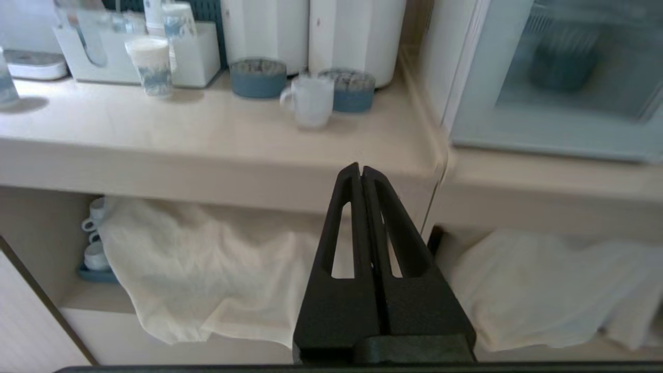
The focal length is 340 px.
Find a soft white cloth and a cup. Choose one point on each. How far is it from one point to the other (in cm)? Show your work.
Soft white cloth: at (213, 262), depth ≈ 81.0 cm
Cup: at (307, 97), depth ≈ 56.0 cm
Difference across the image ≈ 41.1 cm
Depth difference = 81.0 - 56.0 = 25.0 cm
Distance = √(difference across the image² + depth difference²) = √(41.1² + 25.0²) = 48.1 cm
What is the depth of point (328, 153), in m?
0.55
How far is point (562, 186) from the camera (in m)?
0.52
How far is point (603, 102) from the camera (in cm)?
52.5
